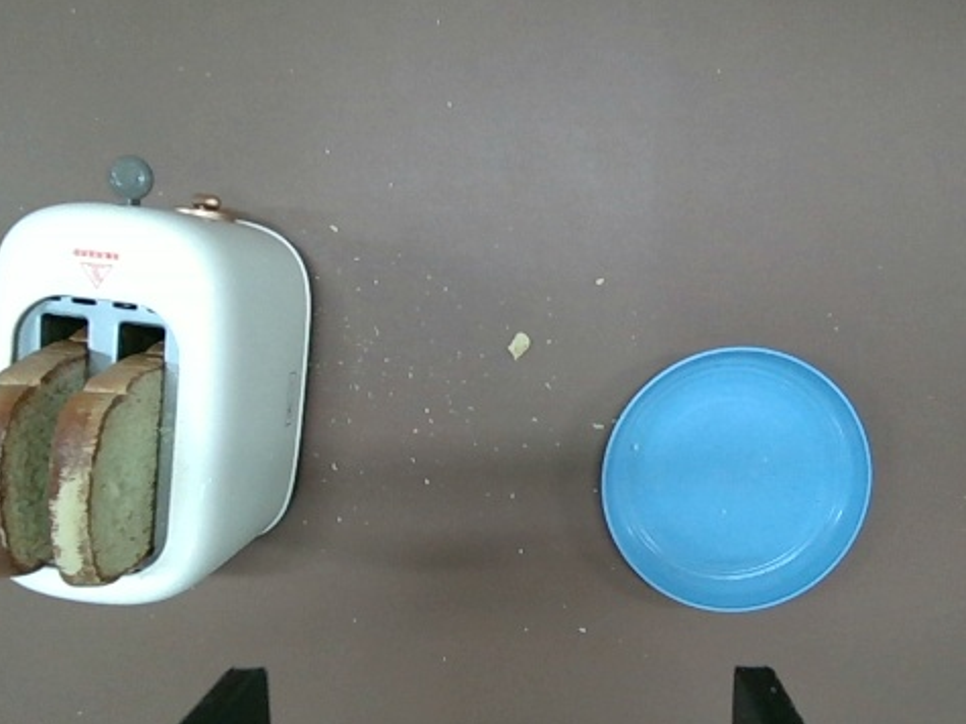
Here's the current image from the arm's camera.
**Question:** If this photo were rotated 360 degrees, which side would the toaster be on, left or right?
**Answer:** left

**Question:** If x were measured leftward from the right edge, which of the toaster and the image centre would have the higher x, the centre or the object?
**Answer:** the object

